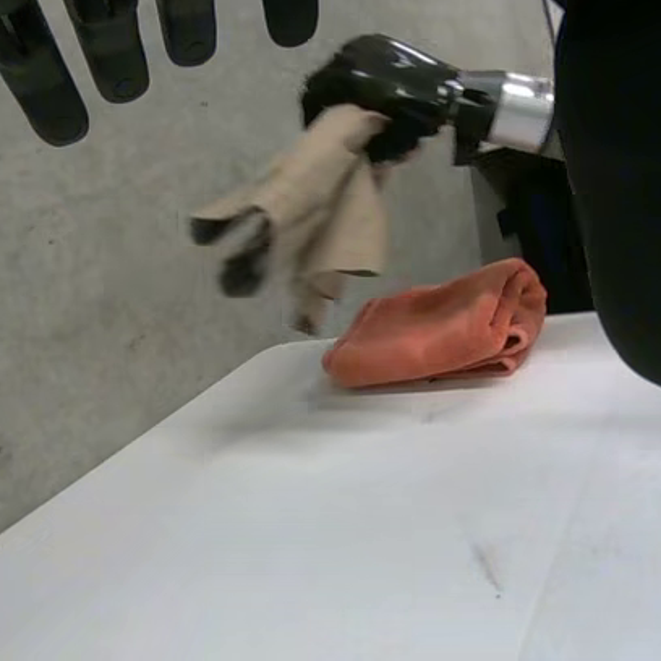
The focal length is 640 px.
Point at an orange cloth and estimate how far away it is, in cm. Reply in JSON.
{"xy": [475, 324], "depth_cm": 60.5}
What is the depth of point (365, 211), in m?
0.54
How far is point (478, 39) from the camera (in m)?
1.85
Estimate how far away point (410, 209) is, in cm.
143.0
